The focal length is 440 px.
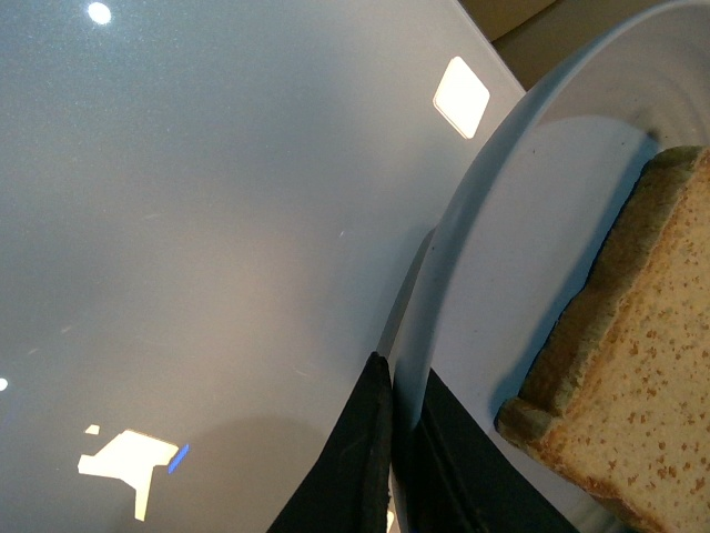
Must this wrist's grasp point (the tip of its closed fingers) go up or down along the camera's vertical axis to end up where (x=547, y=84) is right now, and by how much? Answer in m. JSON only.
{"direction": "up", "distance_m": 0.060}

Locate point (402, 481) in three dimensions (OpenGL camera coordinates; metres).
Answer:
(0.009, -0.041, -0.087)

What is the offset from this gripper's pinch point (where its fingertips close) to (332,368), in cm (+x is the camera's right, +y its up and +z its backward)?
(-3.1, -7.2, -33.2)

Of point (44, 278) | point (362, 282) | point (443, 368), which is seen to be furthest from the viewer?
point (362, 282)

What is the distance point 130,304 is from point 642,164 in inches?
13.10

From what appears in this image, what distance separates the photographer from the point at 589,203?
0.470ft

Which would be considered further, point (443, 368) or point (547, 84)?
point (443, 368)

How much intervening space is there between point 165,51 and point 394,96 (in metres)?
0.237

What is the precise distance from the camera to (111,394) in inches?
12.86

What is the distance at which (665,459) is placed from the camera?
0.144 meters

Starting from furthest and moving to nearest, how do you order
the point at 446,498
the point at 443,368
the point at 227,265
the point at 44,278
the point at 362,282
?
the point at 362,282 → the point at 227,265 → the point at 44,278 → the point at 443,368 → the point at 446,498

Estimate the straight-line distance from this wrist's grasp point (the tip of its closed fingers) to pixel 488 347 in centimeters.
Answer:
4.2

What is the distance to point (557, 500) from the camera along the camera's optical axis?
0.152 metres

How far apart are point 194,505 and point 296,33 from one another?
42.8cm

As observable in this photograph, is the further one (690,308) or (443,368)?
(690,308)

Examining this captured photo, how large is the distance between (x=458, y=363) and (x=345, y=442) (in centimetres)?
6.3

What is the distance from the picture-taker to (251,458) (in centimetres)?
38.5

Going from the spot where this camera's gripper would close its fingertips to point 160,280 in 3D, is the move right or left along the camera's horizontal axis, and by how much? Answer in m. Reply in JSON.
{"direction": "left", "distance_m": 0.162}

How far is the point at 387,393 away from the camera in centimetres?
8.2

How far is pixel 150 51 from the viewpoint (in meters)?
0.345

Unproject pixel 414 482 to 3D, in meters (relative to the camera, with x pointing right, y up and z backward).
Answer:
(0.011, -0.038, -0.080)

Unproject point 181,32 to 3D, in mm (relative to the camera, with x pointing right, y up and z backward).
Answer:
(-142, 196, -359)

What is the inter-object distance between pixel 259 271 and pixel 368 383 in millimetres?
322

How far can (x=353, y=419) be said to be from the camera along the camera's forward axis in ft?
0.248

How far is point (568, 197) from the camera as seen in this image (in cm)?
13.7
